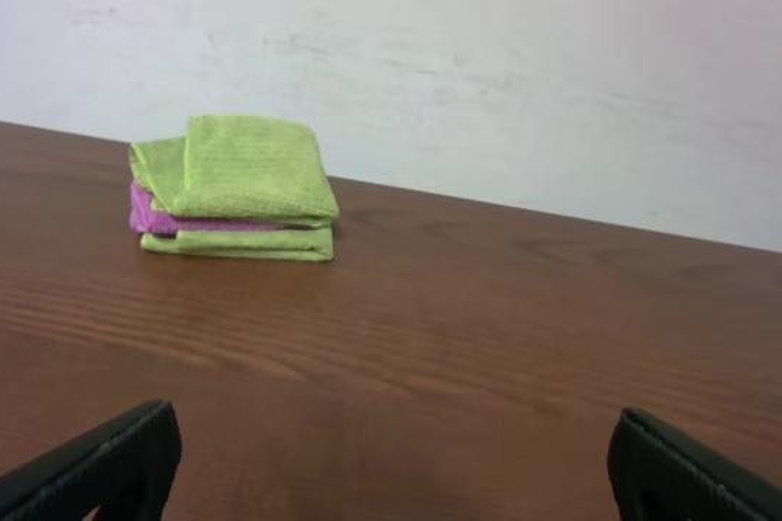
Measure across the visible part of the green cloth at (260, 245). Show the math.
Real span ≈ 16.0 cm
Endpoints: (147, 249), (332, 244)
Apparent span = √((332 - 147)² + (249 - 244)²) = 185 px
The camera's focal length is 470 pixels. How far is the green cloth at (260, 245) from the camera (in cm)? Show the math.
Distance from the camera = focal length · real span / apparent span = 470 · 16.0 / 185 = 40.6 cm
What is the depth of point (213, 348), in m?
0.330
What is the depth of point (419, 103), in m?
0.594
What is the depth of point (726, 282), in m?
0.543
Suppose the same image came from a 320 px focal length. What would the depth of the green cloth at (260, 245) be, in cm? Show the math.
Distance from the camera = focal length · real span / apparent span = 320 · 16.0 / 185 = 27.7 cm
